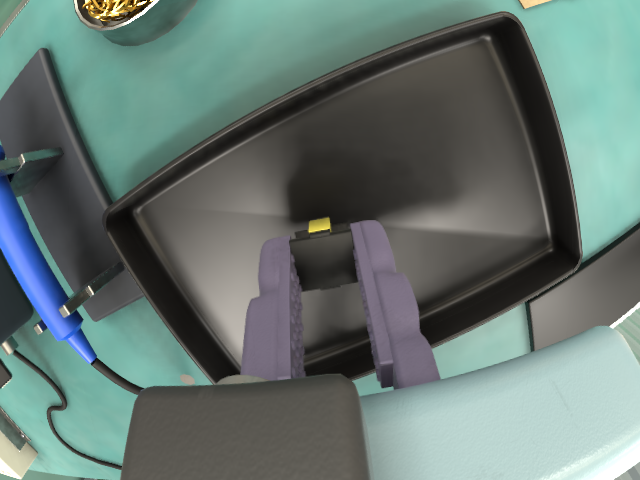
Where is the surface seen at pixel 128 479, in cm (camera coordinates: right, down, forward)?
(-2.3, 2.9, 2.7)

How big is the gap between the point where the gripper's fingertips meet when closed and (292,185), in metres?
0.029

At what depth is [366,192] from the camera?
131 millimetres

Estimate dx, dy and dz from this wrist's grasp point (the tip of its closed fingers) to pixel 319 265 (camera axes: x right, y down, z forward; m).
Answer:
(0.008, 0.005, -0.010)

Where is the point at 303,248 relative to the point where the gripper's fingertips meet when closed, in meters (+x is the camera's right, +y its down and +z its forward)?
(0.003, -0.001, -0.012)

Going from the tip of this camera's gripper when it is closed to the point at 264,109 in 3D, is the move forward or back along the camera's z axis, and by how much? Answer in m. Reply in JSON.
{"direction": "back", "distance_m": 0.018}

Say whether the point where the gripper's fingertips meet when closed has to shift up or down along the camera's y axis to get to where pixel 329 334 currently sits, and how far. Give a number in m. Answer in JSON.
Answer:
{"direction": "down", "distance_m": 0.043}

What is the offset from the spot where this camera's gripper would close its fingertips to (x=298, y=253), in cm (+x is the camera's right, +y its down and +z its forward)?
(0.1, 0.1, -1.2)

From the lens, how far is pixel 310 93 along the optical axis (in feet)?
0.346

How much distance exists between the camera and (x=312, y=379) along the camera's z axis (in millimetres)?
36

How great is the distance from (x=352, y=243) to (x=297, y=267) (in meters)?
0.020

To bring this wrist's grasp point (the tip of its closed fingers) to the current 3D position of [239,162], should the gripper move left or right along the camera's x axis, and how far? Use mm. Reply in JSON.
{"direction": "left", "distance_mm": 25}

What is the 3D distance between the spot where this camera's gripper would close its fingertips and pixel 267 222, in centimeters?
2.5

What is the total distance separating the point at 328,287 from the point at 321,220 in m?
0.025

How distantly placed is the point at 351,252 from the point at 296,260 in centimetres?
1.9

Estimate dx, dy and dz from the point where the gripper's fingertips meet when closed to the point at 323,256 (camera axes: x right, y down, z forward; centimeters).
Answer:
(1.0, 0.2, -1.1)

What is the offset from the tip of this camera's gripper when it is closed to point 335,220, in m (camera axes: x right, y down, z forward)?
(0.015, -0.012, 0.017)

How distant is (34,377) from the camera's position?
0.614ft

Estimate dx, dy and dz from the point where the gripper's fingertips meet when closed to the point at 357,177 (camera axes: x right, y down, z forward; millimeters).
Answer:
(24, -29, 11)

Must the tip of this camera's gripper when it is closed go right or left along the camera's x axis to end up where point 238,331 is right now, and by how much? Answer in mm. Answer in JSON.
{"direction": "left", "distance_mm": 33}
